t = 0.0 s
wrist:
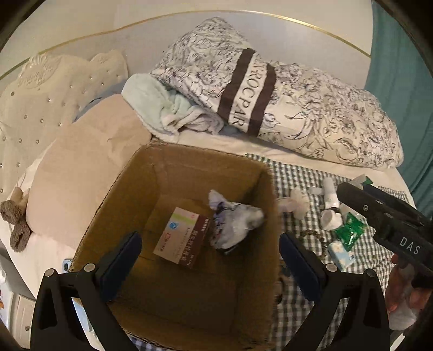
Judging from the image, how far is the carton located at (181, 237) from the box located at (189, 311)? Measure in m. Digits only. 0.134
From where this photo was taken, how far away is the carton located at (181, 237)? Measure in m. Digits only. 0.281
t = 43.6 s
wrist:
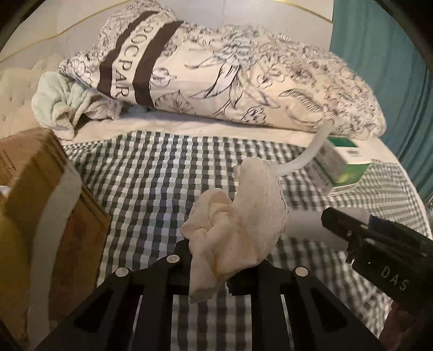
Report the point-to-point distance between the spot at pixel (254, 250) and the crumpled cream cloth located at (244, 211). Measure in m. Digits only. 0.019
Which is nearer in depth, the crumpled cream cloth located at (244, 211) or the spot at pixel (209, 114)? crumpled cream cloth located at (244, 211)
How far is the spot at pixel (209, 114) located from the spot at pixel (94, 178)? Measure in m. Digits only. 0.256
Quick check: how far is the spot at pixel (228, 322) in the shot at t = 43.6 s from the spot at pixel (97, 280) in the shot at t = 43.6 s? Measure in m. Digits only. 0.152
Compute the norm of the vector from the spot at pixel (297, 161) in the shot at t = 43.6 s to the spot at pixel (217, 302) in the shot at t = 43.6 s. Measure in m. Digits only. 0.239
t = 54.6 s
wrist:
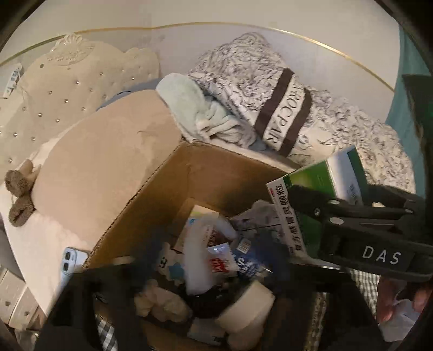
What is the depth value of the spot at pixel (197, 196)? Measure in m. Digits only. 0.356
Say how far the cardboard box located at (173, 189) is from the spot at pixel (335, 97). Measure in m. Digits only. 0.778
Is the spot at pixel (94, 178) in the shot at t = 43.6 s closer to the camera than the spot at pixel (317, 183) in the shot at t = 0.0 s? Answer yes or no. Yes.
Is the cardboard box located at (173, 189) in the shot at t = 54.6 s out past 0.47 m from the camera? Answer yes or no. No.
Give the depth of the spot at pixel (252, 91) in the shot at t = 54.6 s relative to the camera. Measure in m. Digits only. 0.433
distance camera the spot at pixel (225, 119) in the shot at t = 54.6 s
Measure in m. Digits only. 0.507
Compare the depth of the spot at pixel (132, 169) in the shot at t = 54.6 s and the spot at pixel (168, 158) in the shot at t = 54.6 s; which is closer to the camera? spot at pixel (168, 158) in the shot at t = 54.6 s
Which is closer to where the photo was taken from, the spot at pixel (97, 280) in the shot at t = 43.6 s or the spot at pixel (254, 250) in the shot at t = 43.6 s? spot at pixel (254, 250) in the shot at t = 43.6 s
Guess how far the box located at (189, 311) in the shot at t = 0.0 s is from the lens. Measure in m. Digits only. 0.219
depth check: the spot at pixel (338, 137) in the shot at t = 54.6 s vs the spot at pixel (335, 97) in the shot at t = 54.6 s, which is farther spot at pixel (335, 97) in the shot at t = 54.6 s
